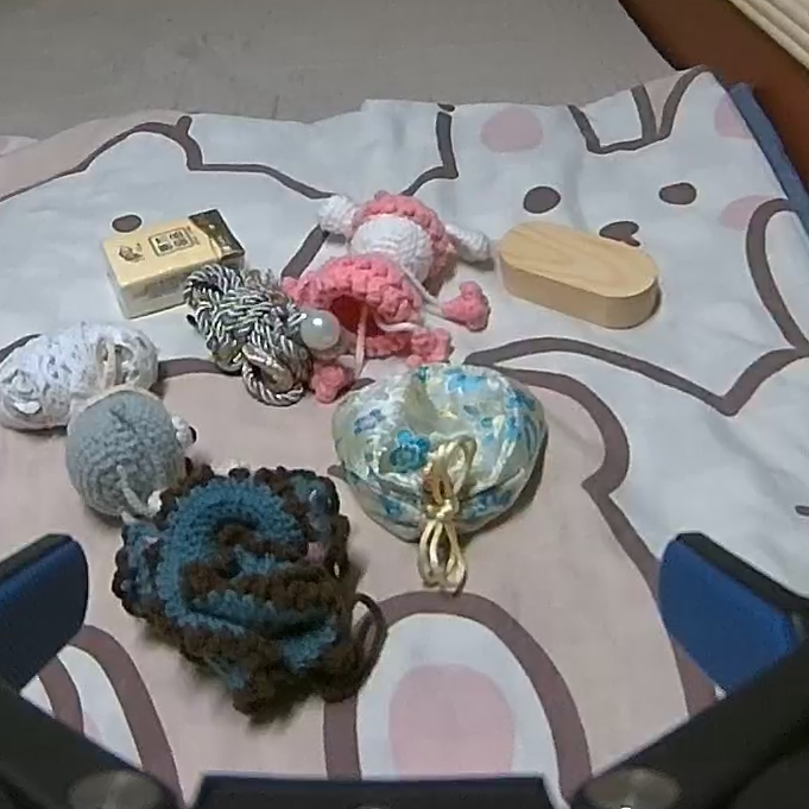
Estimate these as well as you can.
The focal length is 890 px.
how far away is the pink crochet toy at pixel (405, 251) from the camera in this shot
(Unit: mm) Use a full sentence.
The depth of the pink crochet toy at pixel (405, 251) is 454 mm.
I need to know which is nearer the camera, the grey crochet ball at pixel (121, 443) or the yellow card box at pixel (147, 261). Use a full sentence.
Of the grey crochet ball at pixel (121, 443) and the yellow card box at pixel (147, 261), the one in front from the camera's view is the grey crochet ball.
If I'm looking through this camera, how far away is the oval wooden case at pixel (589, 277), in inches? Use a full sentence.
The depth of the oval wooden case at pixel (589, 277) is 17.9 in.
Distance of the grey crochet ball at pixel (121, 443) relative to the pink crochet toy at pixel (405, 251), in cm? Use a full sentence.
distance from the pink crochet toy at pixel (405, 251) to the grey crochet ball at pixel (121, 443) is roughly 18.4 cm
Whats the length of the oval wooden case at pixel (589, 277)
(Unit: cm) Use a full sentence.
Tip to tip, the oval wooden case at pixel (589, 277) measures about 9.1 cm.
